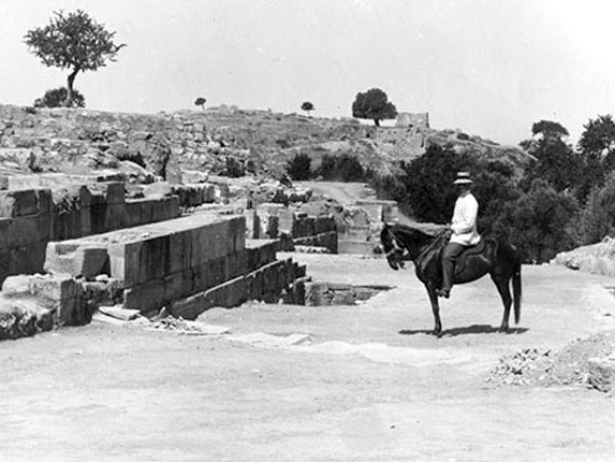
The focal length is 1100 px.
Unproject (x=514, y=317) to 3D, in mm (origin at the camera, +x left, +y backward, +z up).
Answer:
(-2633, -13981, -1098)

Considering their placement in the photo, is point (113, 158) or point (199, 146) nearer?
point (113, 158)

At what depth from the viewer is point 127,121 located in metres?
40.7

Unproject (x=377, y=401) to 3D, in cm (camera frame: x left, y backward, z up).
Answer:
(-52, -813, -126)

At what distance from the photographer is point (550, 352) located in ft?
31.9

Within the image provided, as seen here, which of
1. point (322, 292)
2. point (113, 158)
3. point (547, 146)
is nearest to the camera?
point (322, 292)

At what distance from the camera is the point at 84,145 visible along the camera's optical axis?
29.3 m

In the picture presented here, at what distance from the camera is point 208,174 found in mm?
35192

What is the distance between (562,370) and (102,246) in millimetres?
5956

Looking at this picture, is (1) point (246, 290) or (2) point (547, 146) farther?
(2) point (547, 146)

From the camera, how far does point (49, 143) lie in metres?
29.4

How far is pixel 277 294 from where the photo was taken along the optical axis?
19423mm

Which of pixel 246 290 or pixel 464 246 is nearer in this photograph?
pixel 464 246

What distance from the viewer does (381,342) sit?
12.5 m

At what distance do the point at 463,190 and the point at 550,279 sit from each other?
29.9 feet

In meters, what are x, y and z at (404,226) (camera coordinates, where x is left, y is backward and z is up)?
(-1.13, -12.84, 0.06)

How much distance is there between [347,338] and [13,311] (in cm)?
397

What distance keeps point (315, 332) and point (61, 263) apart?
3.20m

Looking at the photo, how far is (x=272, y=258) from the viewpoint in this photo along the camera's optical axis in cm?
2008

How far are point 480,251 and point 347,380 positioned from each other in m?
3.95

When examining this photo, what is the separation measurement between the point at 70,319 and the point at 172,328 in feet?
4.18

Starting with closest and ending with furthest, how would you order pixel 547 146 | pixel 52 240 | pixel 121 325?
pixel 121 325 < pixel 52 240 < pixel 547 146

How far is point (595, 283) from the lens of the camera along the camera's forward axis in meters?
20.9
